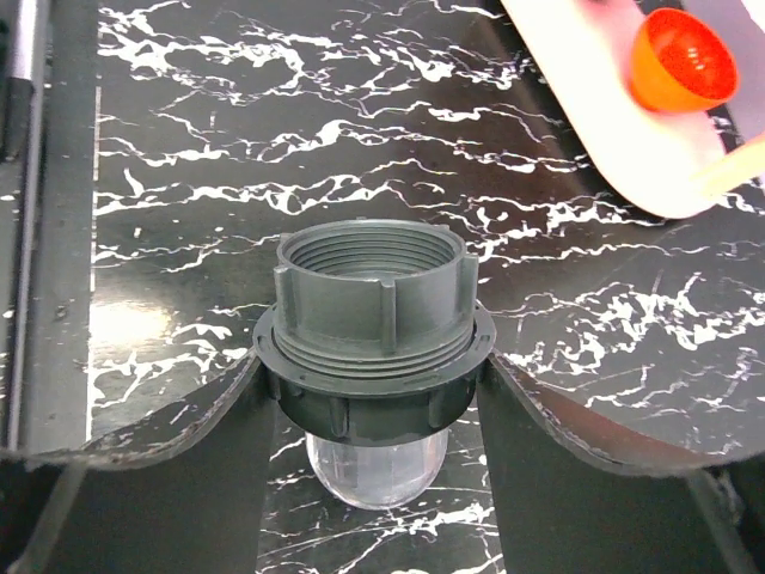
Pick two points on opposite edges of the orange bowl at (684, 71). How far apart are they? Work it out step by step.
Actual size ≈ 10.4 cm
Opposite edges: (631, 60), (734, 60)
Size in pixels = 734 − 631 = 103 px
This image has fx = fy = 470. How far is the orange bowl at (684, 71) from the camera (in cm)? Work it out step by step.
Depth = focal length × actual size ÷ size in pixels = 470 × 10.4 ÷ 103 = 47.5 cm
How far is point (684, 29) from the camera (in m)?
0.464
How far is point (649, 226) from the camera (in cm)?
47.7
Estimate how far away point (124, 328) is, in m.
0.301
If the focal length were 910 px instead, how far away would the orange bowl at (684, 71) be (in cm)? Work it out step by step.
Depth = focal length × actual size ÷ size in pixels = 910 × 10.4 ÷ 103 = 91.9 cm
